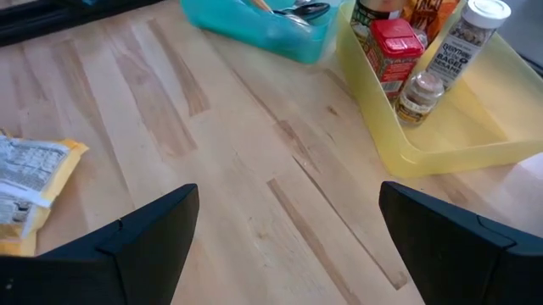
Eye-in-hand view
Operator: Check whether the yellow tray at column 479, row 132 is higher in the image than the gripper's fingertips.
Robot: yes
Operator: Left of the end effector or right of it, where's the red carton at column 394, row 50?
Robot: right
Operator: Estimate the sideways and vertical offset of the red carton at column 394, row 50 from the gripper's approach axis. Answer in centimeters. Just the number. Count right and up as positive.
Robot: 12.5, 5.3
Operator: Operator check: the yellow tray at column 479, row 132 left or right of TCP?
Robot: right
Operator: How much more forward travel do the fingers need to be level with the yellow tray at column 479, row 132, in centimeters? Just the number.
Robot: 23.4
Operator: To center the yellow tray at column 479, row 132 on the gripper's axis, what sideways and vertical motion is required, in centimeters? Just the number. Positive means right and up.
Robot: 24.9, -4.3
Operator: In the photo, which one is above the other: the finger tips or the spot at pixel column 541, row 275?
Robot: the finger tips
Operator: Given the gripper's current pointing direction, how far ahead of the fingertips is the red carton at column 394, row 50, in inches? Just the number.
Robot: 9.0
